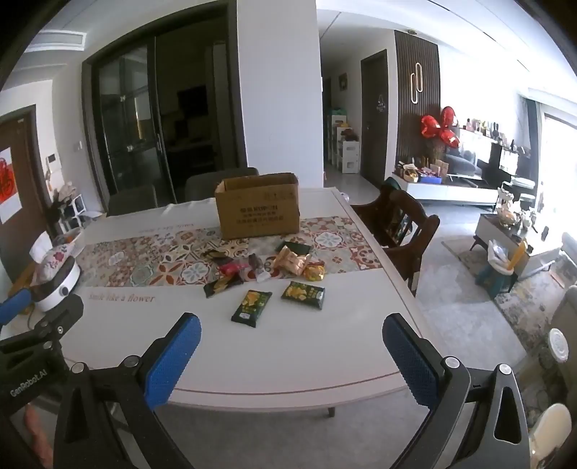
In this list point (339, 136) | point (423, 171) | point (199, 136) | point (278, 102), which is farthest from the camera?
point (339, 136)

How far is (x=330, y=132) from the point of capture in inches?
153.94

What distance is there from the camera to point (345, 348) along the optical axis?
1.125 ft

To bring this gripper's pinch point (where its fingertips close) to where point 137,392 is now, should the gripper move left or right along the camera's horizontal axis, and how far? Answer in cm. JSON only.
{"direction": "left", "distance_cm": 5.0}

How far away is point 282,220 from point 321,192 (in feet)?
1.267

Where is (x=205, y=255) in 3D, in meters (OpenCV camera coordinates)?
(-0.238, 0.019, 0.578)

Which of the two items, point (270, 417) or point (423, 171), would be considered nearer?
point (270, 417)

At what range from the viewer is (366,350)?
0.334m

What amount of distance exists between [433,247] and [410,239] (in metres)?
1.364

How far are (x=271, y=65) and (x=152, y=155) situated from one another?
123.2 cm

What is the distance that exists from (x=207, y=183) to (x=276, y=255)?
2.051ft

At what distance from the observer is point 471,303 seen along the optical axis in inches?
46.18

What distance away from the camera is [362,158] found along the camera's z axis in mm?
3449

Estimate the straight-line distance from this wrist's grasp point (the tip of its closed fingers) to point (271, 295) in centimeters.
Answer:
33.7

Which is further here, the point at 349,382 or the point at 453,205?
the point at 453,205

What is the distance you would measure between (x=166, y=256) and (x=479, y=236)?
228.7cm

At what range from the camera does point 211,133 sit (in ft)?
5.367

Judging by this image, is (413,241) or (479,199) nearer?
(413,241)

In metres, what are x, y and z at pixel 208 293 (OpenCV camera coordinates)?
(-0.183, 0.100, 0.460)

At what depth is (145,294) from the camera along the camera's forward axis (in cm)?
46.2

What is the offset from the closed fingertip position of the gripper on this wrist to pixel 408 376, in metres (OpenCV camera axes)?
(0.049, 0.019, -0.055)

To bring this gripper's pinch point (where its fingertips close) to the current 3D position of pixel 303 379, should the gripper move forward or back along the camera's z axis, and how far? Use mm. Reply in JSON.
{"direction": "forward", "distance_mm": 172}

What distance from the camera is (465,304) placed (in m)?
1.181

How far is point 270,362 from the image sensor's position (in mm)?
330

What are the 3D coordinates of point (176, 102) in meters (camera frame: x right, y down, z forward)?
(-0.982, -1.237, 1.393)

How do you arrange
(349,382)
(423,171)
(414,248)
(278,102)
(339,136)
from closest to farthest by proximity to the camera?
(349,382)
(414,248)
(278,102)
(423,171)
(339,136)

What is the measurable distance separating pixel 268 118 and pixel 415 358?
169.2 cm
